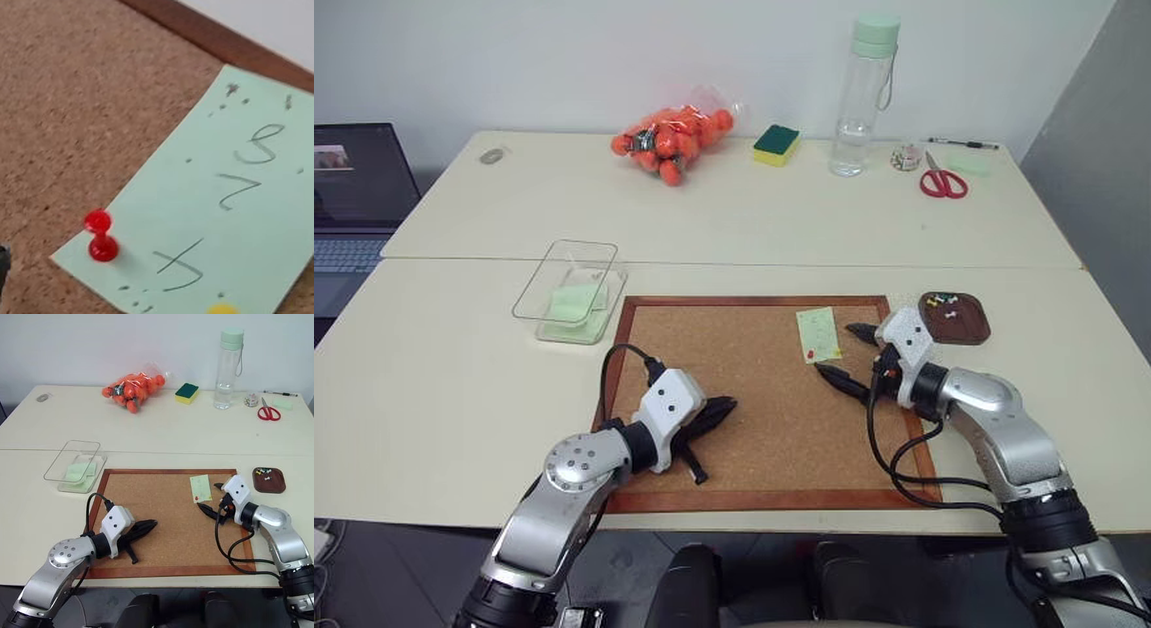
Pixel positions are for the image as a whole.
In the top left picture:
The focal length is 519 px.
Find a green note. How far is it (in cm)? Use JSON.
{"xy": [240, 207], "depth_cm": 13.4}
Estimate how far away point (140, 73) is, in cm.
18.5
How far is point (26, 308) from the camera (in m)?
0.119
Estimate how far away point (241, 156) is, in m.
0.138
